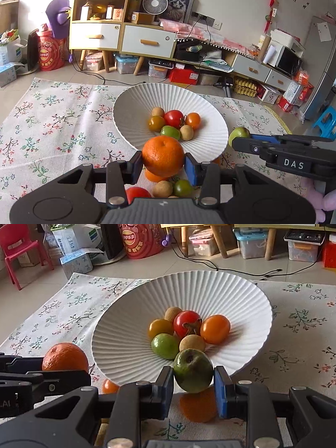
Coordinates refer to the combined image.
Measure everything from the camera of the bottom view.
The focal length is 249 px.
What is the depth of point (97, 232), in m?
1.587
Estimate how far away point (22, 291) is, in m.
1.496
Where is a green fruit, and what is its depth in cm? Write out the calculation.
Pixel: (193, 370)
Opposite edges: (183, 350), (203, 391)
Size in pixels = √((203 - 183)² + (391 - 350)²) = 46 px
True size ≈ 2.6 cm
Depth = focal length · true size / size in pixels = 249 · 2.6 / 46 = 14.1 cm
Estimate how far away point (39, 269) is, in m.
1.789
